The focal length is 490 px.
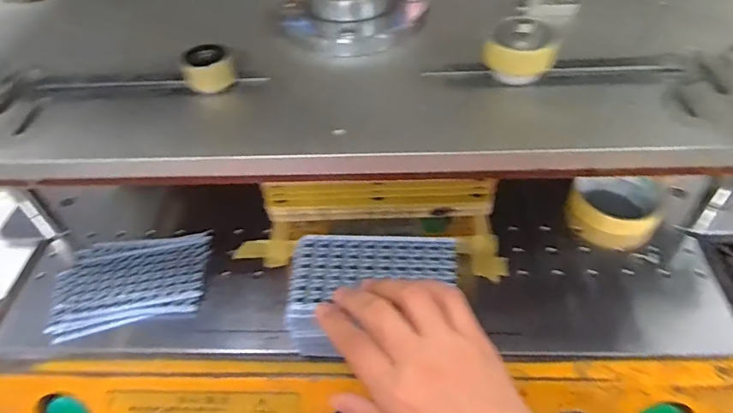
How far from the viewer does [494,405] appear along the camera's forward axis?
0.277m

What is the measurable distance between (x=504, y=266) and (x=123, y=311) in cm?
33.9

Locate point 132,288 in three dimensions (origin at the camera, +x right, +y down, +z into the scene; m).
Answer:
(-0.210, 0.073, 0.440)

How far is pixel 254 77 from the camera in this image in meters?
0.390

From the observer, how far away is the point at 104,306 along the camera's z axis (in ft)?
1.410

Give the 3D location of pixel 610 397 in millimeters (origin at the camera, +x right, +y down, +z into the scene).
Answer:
(180, 141, 364)

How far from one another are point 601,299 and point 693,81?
11.20 inches

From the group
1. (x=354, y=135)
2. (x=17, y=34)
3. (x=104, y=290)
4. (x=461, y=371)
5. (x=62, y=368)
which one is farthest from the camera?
(x=17, y=34)

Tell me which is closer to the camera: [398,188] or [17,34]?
[398,188]

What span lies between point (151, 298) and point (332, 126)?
23.1cm

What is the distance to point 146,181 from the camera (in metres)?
0.333

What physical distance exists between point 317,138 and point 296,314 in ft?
0.408

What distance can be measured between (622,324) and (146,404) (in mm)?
497

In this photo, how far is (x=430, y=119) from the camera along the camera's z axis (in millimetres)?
355

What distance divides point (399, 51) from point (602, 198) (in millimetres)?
268

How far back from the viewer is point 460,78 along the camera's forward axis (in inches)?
14.81

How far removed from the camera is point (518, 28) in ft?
1.137

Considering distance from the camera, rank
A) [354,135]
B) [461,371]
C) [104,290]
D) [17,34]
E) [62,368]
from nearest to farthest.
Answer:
[461,371], [354,135], [62,368], [104,290], [17,34]

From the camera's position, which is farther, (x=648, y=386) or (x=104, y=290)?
(x=104, y=290)

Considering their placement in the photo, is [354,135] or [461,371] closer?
[461,371]

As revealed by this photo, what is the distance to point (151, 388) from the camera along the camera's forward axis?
1.303ft

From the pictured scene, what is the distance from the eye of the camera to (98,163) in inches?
13.04

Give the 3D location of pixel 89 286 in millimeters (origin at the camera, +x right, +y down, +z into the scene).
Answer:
(-249, 72, 442)
